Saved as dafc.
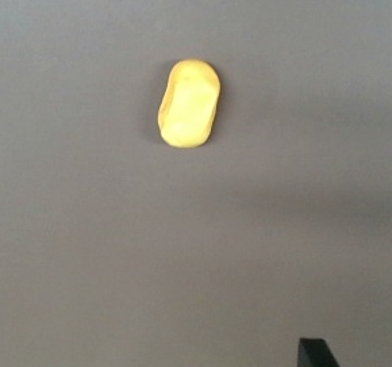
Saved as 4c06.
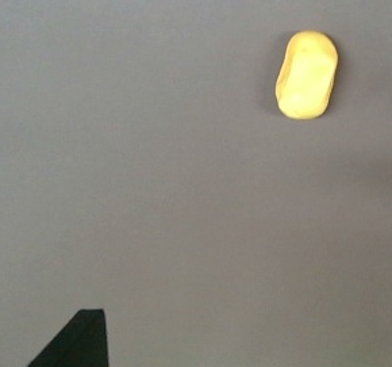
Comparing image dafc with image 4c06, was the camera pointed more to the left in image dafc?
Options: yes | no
no
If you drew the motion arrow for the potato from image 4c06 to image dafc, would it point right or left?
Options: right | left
left
